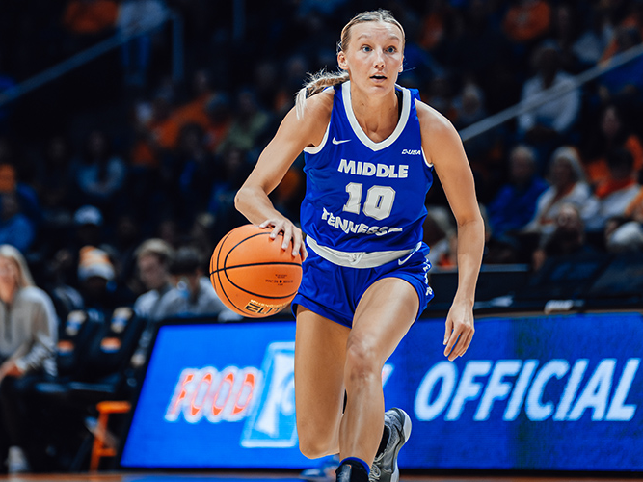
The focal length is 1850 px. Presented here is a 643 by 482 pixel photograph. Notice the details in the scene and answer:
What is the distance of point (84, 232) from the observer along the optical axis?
2082cm

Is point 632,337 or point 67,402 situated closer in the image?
point 632,337

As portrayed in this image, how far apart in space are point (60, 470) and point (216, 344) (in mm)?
2852

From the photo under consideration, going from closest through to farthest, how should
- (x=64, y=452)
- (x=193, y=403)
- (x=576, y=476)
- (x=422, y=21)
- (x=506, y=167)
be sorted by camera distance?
(x=576, y=476)
(x=193, y=403)
(x=64, y=452)
(x=506, y=167)
(x=422, y=21)

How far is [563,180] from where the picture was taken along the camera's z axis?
16.5 m

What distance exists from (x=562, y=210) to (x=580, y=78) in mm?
4909

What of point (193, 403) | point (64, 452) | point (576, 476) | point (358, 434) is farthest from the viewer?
point (64, 452)

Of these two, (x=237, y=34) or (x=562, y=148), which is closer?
(x=562, y=148)

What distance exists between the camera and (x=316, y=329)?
8.02m

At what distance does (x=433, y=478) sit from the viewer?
11.3m

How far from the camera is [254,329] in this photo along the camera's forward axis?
42.8ft

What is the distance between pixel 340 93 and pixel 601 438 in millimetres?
3258

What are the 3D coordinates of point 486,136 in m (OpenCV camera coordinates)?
(1.71, -1.09, 19.19)

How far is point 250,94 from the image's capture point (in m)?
23.4

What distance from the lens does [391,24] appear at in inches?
307

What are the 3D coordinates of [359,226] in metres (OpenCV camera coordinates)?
(0.16, -0.06, 7.89)

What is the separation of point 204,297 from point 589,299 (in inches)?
201

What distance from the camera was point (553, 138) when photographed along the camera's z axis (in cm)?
1858

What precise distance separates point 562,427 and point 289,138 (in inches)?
142

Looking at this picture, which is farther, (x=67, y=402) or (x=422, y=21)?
(x=422, y=21)

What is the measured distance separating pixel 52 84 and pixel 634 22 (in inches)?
439

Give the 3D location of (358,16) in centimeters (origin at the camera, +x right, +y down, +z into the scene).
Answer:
(16, -96, 793)

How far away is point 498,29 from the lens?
71.8 feet
